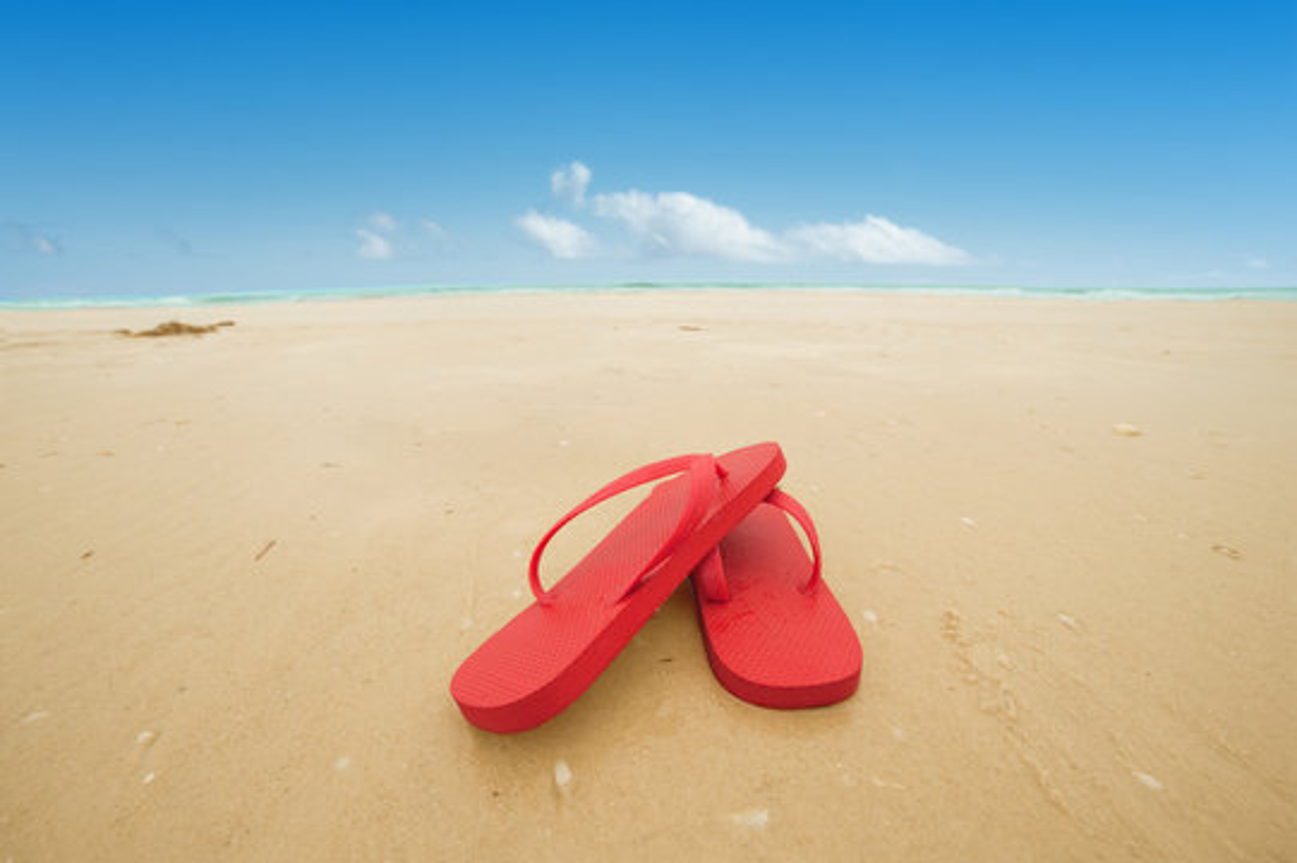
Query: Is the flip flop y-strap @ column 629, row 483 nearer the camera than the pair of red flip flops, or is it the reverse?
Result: That would be the pair of red flip flops.
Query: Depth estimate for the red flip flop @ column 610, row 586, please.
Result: The red flip flop @ column 610, row 586 sits about 34.3 centimetres away.
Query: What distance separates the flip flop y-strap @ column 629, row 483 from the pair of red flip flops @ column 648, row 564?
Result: I get 6.9 centimetres.
